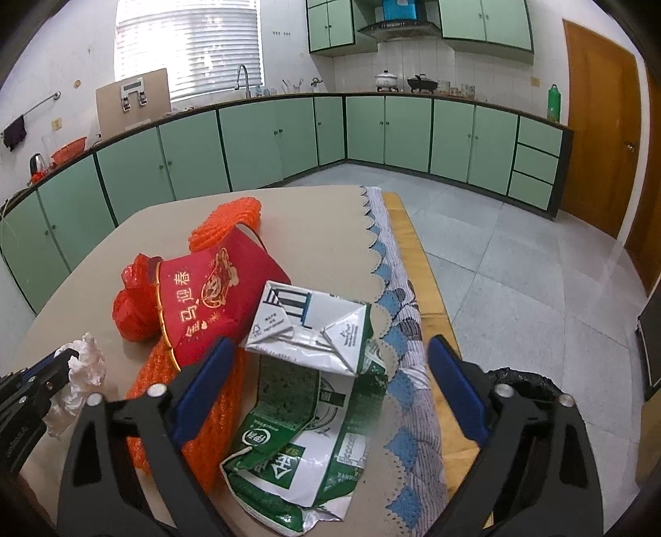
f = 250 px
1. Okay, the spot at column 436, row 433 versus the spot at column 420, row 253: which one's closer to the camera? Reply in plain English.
The spot at column 436, row 433 is closer.
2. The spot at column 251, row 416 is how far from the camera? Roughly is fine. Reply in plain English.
About 5 inches.
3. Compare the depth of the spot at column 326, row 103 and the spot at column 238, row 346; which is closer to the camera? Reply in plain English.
That's the spot at column 238, row 346.
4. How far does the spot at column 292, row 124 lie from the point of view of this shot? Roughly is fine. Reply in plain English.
Its depth is about 73 inches.
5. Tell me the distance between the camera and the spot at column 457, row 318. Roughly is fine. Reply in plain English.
Estimated at 32 inches.
